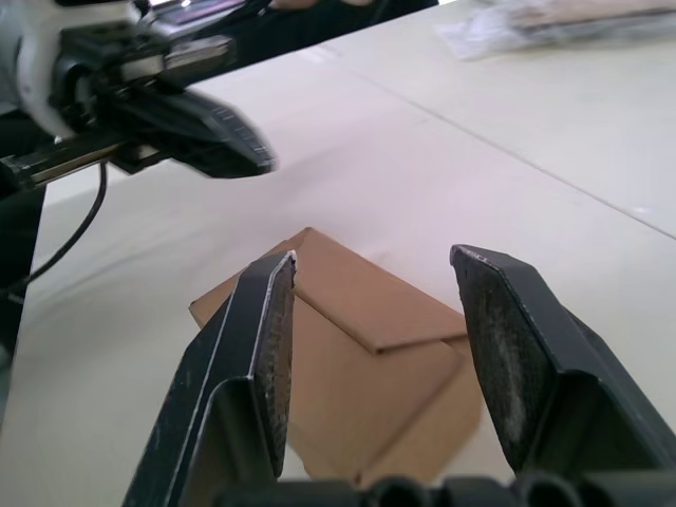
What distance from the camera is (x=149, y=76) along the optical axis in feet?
0.60

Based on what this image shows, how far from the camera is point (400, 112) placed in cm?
43.0

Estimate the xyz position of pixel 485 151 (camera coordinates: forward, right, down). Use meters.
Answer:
(0.350, 0.121, -0.085)

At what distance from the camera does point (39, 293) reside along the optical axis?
30.3 cm

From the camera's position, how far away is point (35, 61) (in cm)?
17.2

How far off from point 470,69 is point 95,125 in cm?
41.8

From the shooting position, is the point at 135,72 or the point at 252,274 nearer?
the point at 252,274

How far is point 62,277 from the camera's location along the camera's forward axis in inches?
12.24

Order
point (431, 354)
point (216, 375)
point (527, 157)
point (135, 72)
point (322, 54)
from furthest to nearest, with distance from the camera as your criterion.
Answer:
point (322, 54), point (527, 157), point (135, 72), point (431, 354), point (216, 375)

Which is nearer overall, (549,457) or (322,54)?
(549,457)

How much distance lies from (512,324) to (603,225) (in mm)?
236

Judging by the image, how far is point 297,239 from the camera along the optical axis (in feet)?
0.65

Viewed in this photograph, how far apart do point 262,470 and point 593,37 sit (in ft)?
1.76

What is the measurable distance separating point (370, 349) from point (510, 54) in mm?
476

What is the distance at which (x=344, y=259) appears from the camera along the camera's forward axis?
0.18 meters

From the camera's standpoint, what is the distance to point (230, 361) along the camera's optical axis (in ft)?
0.20

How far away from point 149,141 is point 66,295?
186 millimetres

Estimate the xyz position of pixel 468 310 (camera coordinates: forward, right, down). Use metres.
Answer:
(0.095, 0.029, 0.013)

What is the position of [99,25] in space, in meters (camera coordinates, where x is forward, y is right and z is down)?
(0.175, -0.101, -0.096)

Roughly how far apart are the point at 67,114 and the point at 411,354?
177 mm

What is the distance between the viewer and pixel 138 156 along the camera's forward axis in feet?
0.62

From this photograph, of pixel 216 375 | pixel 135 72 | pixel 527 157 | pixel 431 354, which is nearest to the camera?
pixel 216 375

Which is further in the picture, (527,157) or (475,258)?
(527,157)
